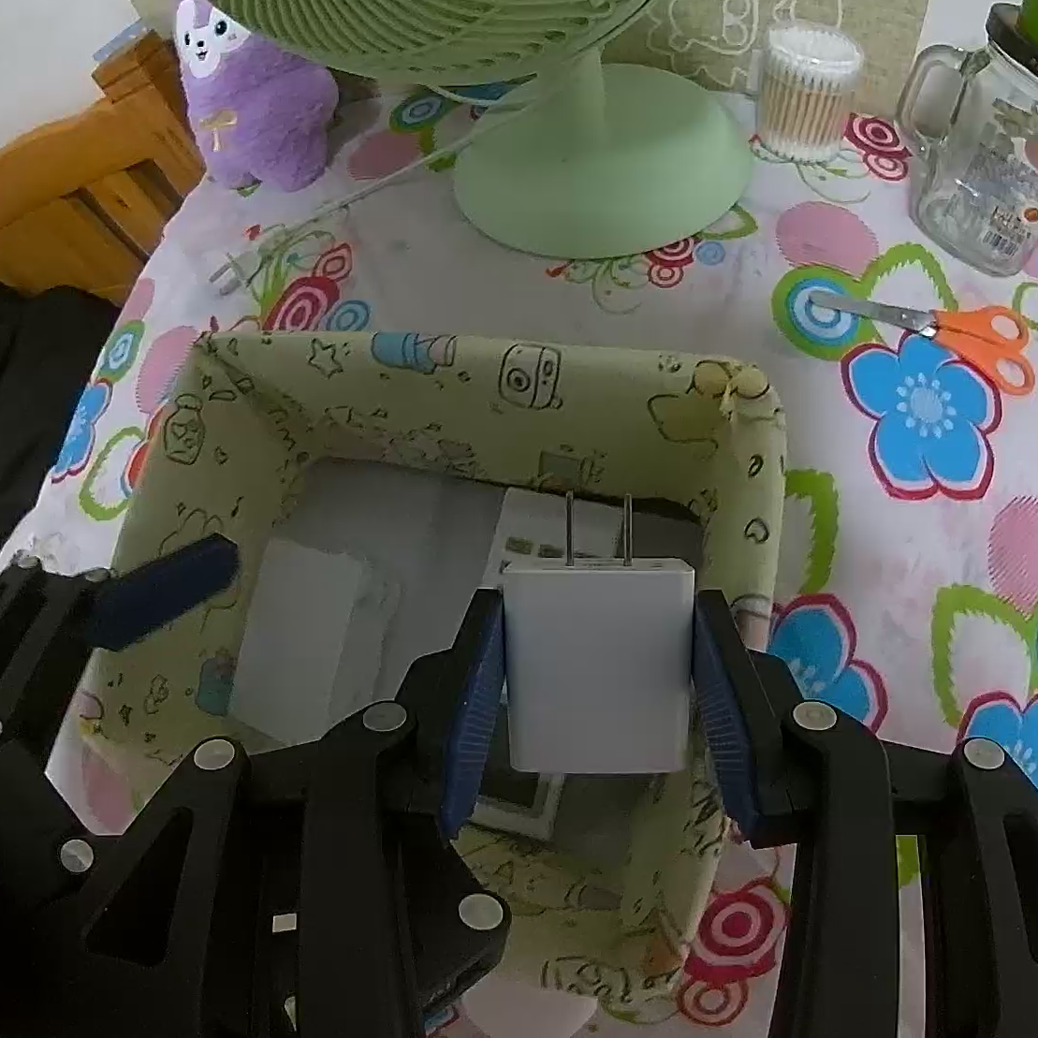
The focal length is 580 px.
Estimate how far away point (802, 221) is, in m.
0.279
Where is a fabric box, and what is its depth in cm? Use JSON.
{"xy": [453, 398], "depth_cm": 16.4}
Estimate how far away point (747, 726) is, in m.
0.076
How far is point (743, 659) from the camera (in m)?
0.092
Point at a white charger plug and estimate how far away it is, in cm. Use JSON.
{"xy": [598, 665], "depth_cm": 10.5}
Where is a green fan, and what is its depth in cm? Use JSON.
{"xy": [603, 168], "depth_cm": 27.8}
